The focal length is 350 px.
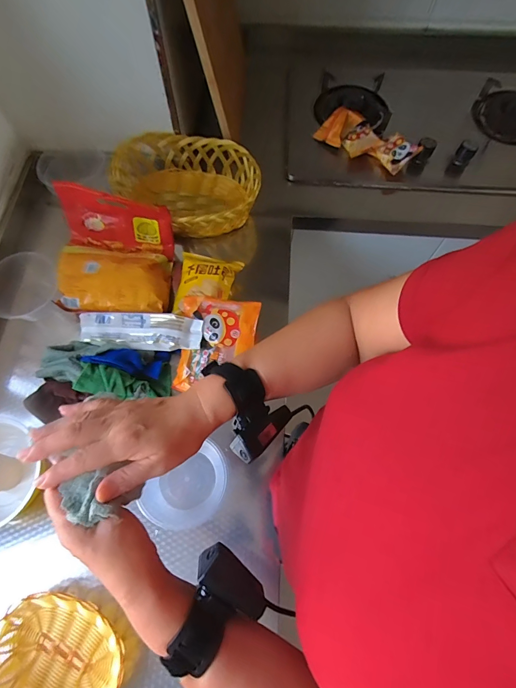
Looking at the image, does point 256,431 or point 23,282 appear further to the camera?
point 23,282

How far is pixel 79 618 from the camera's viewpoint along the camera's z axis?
0.471 meters

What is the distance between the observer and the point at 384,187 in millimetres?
834

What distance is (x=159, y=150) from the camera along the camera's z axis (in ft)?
2.568

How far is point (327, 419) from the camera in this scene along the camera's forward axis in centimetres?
33.5

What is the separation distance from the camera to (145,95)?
0.687 meters

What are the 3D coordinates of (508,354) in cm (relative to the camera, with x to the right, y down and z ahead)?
(13.6, 0.6, 19.5)

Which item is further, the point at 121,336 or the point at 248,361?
the point at 121,336

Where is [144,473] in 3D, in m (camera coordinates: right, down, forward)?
(-0.102, 0.116, 0.303)

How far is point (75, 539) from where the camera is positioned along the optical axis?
0.278 metres

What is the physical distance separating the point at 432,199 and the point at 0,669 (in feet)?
3.782

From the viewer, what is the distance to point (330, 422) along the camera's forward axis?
32.4 centimetres

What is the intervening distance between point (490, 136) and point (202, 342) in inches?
32.77

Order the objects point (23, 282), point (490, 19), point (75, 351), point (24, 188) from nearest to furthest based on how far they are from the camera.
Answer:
point (75, 351) → point (23, 282) → point (24, 188) → point (490, 19)

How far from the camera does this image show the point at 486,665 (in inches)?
6.04

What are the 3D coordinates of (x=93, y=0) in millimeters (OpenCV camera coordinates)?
(-254, -524, 554)

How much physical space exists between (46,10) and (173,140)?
0.268 metres

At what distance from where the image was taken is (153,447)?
1.005 ft

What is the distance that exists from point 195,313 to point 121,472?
0.370 m

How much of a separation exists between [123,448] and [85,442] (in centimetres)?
3.7

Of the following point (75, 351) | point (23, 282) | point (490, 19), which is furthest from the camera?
point (490, 19)

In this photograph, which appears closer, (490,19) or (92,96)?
(92,96)

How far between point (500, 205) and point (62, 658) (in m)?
1.185
